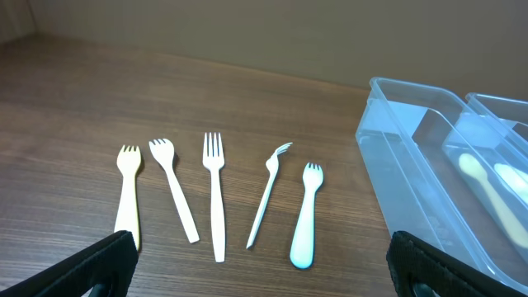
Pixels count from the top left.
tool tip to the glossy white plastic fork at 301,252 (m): 0.180
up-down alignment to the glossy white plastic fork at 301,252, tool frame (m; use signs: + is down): 0.132
